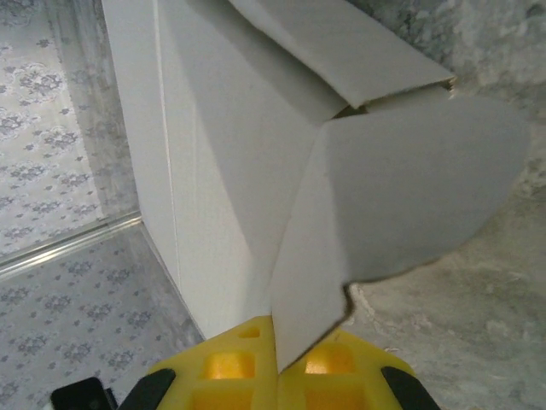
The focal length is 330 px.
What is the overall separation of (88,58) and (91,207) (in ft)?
1.684

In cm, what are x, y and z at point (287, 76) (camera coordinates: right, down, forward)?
(0.3, -3.2, 8.2)

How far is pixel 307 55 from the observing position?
0.239 feet

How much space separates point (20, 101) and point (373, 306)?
1.836 ft

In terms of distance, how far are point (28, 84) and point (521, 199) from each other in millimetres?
574

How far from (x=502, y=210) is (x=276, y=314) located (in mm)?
55

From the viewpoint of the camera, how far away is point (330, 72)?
0.224ft

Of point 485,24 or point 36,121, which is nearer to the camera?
point 485,24

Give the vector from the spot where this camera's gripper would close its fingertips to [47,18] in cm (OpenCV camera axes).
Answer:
(-28.0, -26.6, 31.3)

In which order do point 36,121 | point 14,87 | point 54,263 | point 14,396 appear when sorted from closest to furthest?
point 14,87 → point 36,121 → point 14,396 → point 54,263

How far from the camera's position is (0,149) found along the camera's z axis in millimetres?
510

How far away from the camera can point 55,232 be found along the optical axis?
2.450ft

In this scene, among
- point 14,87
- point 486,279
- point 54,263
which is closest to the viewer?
point 486,279

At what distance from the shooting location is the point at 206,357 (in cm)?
6.9

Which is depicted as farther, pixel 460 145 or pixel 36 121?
pixel 36 121

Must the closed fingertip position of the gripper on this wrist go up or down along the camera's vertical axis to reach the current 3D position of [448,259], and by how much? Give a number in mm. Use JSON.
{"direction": "up", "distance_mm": 22}

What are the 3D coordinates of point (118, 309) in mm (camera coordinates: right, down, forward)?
(-351, 234, 745)

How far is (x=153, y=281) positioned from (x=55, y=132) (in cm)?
29.1

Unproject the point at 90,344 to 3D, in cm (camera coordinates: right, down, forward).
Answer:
(-38.6, 29.3, 69.4)

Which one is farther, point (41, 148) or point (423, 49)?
point (41, 148)

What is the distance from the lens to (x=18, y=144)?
0.520m

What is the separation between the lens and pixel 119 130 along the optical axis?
32.5 centimetres

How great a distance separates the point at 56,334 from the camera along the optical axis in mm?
688

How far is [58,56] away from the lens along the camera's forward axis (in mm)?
449

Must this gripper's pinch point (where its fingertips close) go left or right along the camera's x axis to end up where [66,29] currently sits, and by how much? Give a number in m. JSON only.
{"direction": "left", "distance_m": 0.221}

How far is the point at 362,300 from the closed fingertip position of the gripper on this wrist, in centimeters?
3.9

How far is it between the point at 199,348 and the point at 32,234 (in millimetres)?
809
